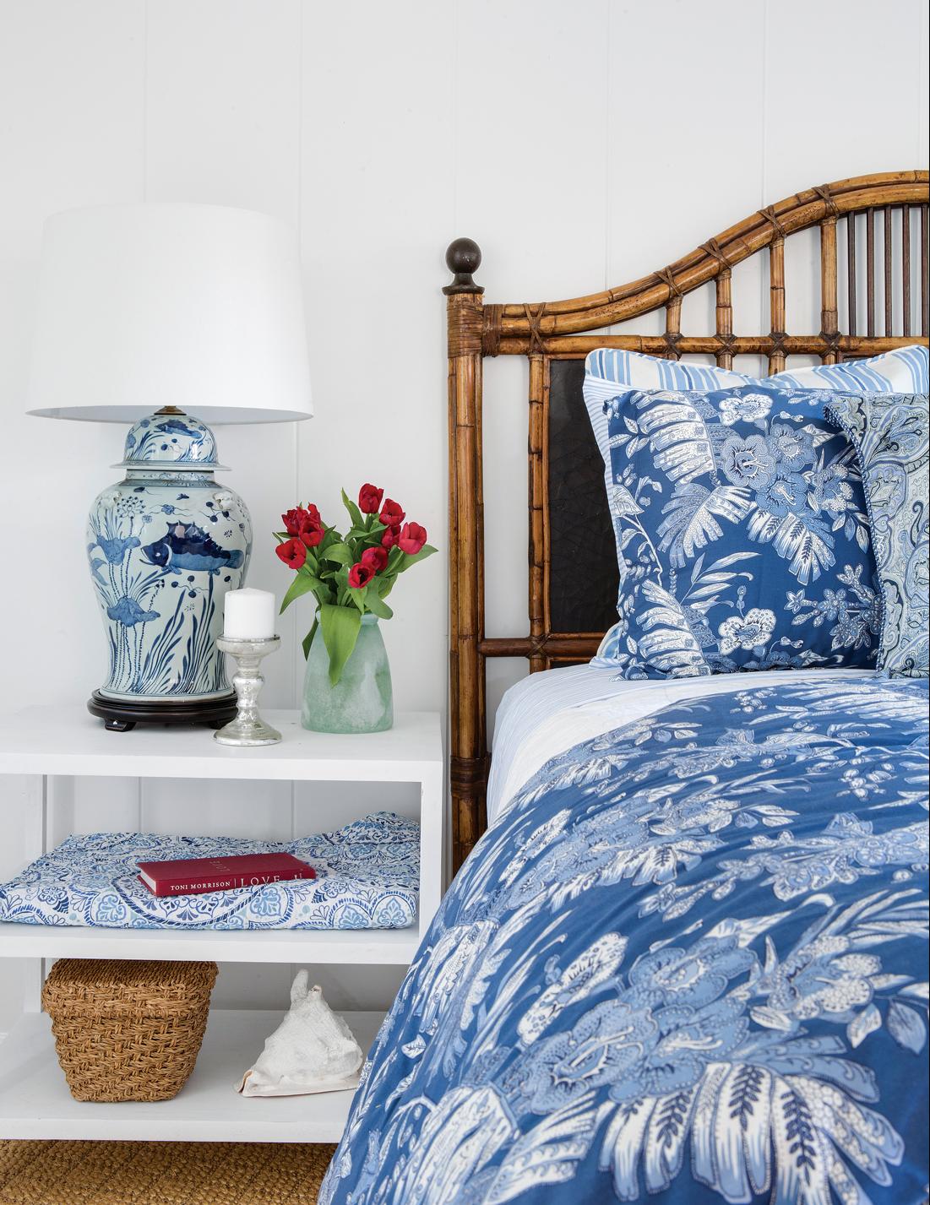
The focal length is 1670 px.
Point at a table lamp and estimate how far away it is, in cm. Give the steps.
Position in the image: (166, 377)
Opposite edges: (163, 721), (170, 203)
Size in pixels = √((170 − 163)² + (721 − 203)²) = 518 px
Physical size ≈ 71.0 cm
Depth = focal length × physical size / size in pixels = 1670 × 71.0 / 518 = 228.9 cm
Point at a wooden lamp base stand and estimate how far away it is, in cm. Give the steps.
Position in the image: (161, 711)
Opposite edges: (89, 711), (235, 711)
Size in pixels = 235 − 89 = 146 px
Physical size ≈ 20.4 cm
Depth = focal length × physical size / size in pixels = 1670 × 20.4 / 146 = 233.3 cm
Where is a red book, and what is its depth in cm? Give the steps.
Position in the image: (220, 872)
Opposite edges: (140, 878), (311, 866)
Size in pixels = √((311 − 140)² + (878 − 866)²) = 171 px
Physical size ≈ 22.9 cm
Depth = focal length × physical size / size in pixels = 1670 × 22.9 / 171 = 223.6 cm
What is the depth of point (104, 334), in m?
2.229
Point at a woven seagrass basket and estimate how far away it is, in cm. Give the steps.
Position in the image: (127, 1024)
Opposite edges: (52, 1032), (206, 1017)
Size in pixels = √((206 − 52)² + (1032 − 1017)²) = 155 px
Physical size ≈ 20.1 cm
Depth = focal length × physical size / size in pixels = 1670 × 20.1 / 155 = 216.6 cm
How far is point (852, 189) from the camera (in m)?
2.544
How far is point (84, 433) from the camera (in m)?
2.585
